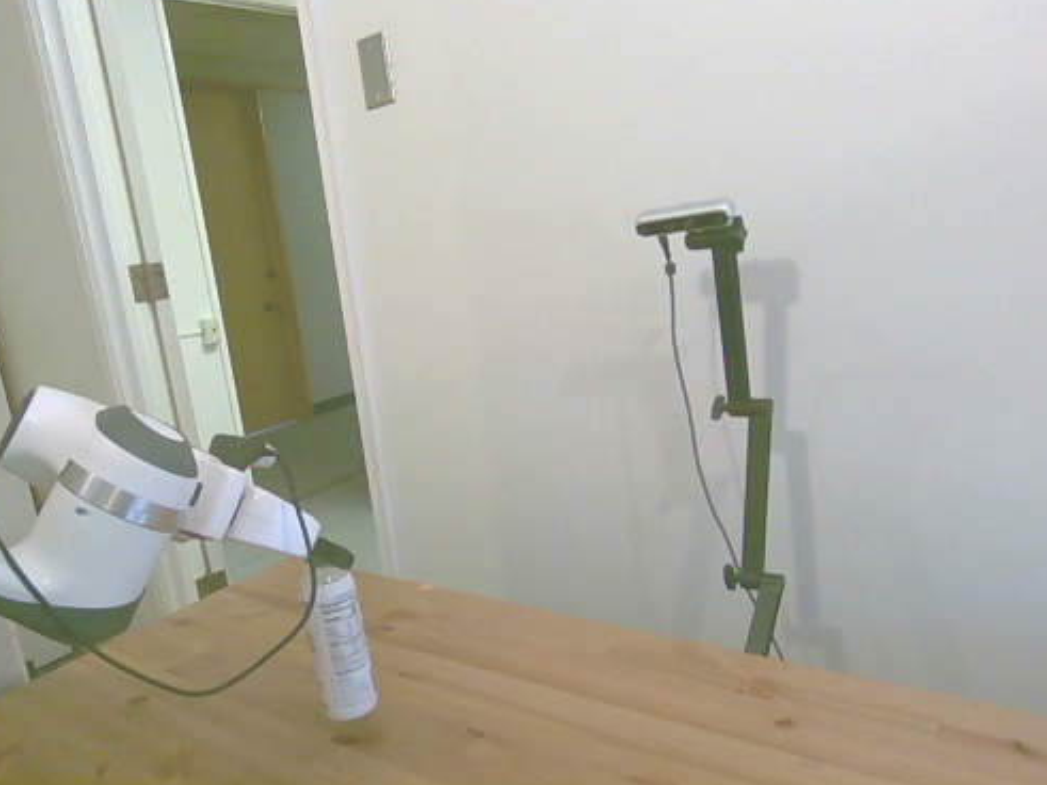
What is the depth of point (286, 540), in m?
0.740
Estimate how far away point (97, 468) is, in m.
0.618
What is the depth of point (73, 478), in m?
0.623
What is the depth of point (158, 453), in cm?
62.9
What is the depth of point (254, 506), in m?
0.728
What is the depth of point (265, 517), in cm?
73.0
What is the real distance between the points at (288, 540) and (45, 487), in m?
0.204
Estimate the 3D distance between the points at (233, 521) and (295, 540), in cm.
5.6
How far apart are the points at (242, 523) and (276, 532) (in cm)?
3.0
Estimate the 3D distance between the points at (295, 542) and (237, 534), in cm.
5.2
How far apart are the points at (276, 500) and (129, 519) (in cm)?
14.4
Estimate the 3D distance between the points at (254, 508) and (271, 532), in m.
0.025
